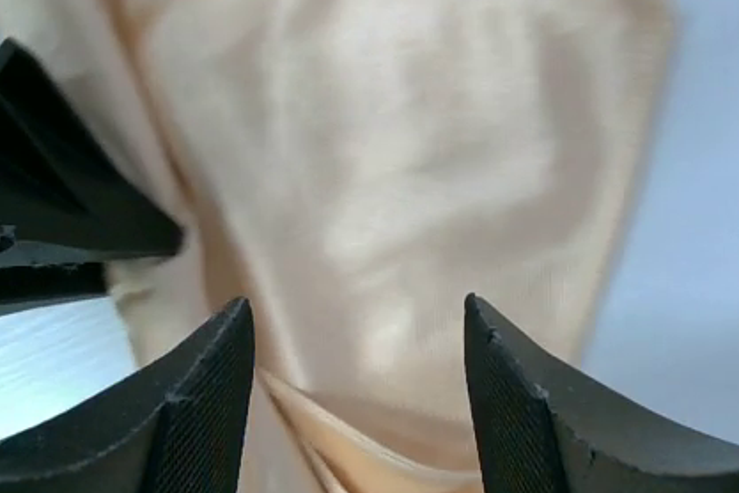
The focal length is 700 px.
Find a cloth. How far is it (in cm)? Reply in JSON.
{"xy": [390, 121], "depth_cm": 22.5}
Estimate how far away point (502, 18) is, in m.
0.21
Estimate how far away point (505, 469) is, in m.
0.11
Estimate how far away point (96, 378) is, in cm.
25.8
